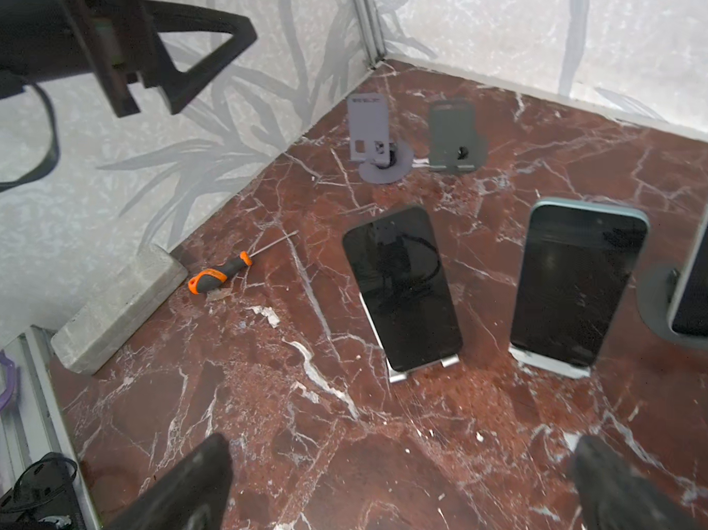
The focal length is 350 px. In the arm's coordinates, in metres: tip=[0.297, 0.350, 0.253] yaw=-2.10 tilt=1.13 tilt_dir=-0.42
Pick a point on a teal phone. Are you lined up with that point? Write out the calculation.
Teal phone: at (578, 283)
Where the gripper would land if lowered vertically: (469, 508)
Gap right in the image ≈ 0.102 m
Gap up in the image ≈ 0.121 m
Image right, in the arm's axes = (cos(yaw), sin(yaw)) = (cos(-2.10), sin(-2.10)) = (-0.505, -0.863)
Image up, in the arm's axes = (-sin(yaw), cos(yaw)) = (0.863, -0.505)
Move = gap right · image right + gap up · image up = 0.102 · (-0.505, -0.863) + 0.121 · (0.863, -0.505) = (0.053, -0.149) m
New position = tip + move = (0.297, 0.350) + (0.053, -0.149) = (0.350, 0.201) m
Distance to move = √(0.053² + (-0.149)²) = 0.158 m
Lined up (within 0.02 m)? 0.158 ≥ 0.02, so no
